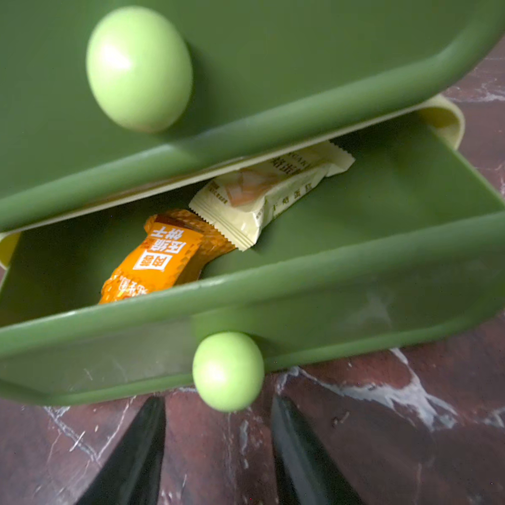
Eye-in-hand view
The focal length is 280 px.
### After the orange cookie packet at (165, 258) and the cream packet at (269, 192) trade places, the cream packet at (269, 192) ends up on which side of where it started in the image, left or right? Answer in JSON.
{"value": "left"}

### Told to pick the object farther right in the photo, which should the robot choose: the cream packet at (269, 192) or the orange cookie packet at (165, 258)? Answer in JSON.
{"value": "the cream packet"}

